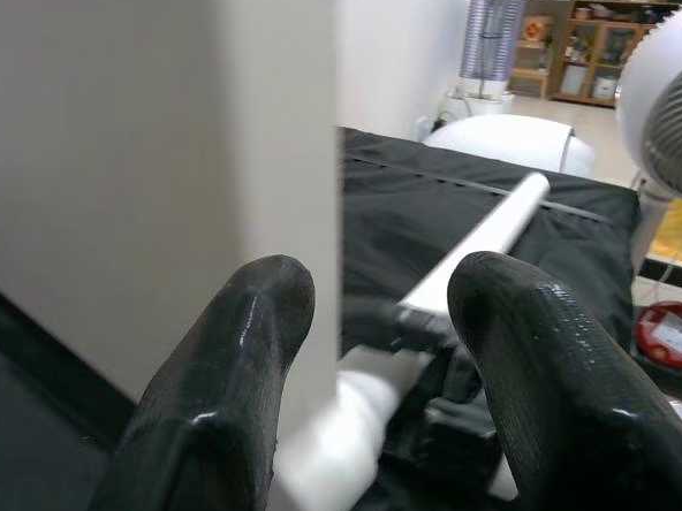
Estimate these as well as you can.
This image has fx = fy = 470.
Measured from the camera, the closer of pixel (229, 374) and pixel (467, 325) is pixel (229, 374).
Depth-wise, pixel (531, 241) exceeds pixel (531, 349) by 40.8 cm.
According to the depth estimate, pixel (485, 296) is 8.3 cm from the camera.
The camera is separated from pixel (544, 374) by 6.2 cm.
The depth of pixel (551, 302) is 6.9 cm.
